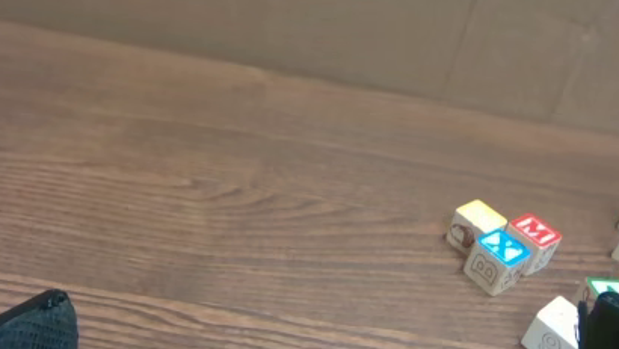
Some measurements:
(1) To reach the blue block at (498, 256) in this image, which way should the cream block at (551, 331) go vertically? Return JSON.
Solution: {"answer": "up"}
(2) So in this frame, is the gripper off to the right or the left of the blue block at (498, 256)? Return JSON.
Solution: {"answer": "left"}
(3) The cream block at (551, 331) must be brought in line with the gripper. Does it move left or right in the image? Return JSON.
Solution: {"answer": "left"}
